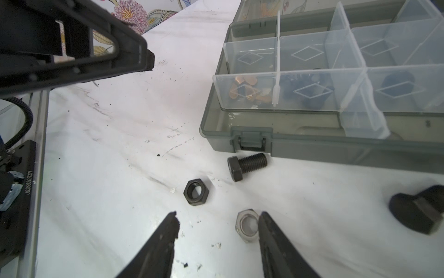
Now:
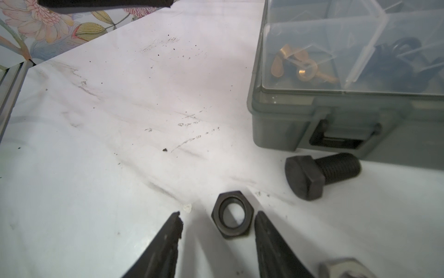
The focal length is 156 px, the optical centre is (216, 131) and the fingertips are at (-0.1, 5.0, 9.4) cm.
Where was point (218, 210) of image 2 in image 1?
[187, 190]
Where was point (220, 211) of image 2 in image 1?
[188, 190]
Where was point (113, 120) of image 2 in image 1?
[122, 134]
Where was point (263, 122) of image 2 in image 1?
[209, 139]
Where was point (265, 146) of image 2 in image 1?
[219, 150]
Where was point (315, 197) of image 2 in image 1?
[239, 180]
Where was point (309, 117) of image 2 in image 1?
[230, 137]
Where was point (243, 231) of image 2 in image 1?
[199, 199]
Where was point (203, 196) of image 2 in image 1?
[181, 183]
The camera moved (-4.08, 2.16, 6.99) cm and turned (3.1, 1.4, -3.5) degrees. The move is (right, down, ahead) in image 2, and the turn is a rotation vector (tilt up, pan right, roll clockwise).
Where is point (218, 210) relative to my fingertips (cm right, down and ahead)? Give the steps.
Match in image 1: (187, 190)
Lens distortion: small
Without the rotation = (187, 190) rotated by (-3.1, -1.4, 3.5) degrees = (178, 198)
Shift in x = 178 - 218 = -40 px
Pixels from centre = 178 - 216 = -38 px
Depth = (focal length · move right - pixels from centre · move ahead) / shift = (156 · (-4.08) - (-38) · 6.99) / (-40) = (-636.48 - (-265.62)) / (-40) = -370.86 / (-40) = 9.3 cm
Right of the camera ≈ 0.1 cm
Down from the camera ≈ 4.4 cm
From the fingertips = (right, down, depth) - fingertips = (0.1, 4.4, 9.3) - (-0.1, 5.0, 9.4) = (0.2, -0.6, -0.1) cm
Would the fingertips close on that exact spot? yes
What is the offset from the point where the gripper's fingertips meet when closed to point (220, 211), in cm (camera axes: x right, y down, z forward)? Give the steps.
Match in image 1: (188, 190)
Lens distortion: small
Without the rotation = (188, 190) rotated by (-3.1, -1.4, 3.5) degrees = (179, 198)
Shift in x = 179 - 220 = -41 px
Pixels from centre = 179 - 216 = -37 px
Depth = (focal length · move right - pixels from centre · move ahead) / shift = (156 · (-4.08) - (-37) · 6.99) / (-41) = (-636.48 - (-258.63)) / (-41) = -377.85 / (-41) = 9.2 cm
Right of the camera ≈ 0.3 cm
Down from the camera ≈ 4.4 cm
From the fingertips = (right, down, depth) - fingertips = (0.3, 4.4, 9.2) - (-0.1, 5.0, 9.4) = (0.4, -0.6, -0.2) cm
Would the fingertips close on that exact spot? yes
